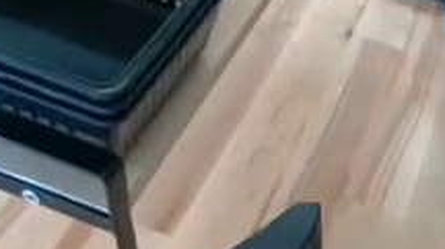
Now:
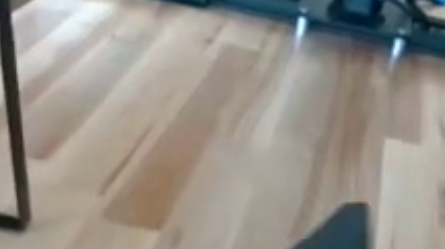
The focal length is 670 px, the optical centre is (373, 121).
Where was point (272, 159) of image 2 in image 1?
[407, 237]
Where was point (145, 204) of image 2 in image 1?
out of view
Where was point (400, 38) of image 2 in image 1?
out of view
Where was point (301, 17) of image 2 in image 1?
out of view
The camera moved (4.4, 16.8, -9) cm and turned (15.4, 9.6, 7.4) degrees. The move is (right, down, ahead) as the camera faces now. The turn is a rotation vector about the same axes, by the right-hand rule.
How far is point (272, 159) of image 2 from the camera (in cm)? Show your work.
Same point in image 1: (407, 237)
Lens distortion: small
Corrected for the turn = (407, 237) rotated by (-15.4, -9.6, -7.4) degrees = (321, 439)
Parallax in y = 439 − 159 = 280 px
Pixels from centre = 439 − 121 = 318 px
Depth = (focal length × move down − pixels from centre × move ahead) / parallax = (670 × 16.8 − 318 × (-9)) / 280 = (11256 − (-2862)) / 280 = 14118 / 280 = 50.4 cm
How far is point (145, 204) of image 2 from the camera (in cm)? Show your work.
Same point in image 1: out of view, so can't triangulate
Depth by eye ≈ 42.6 cm
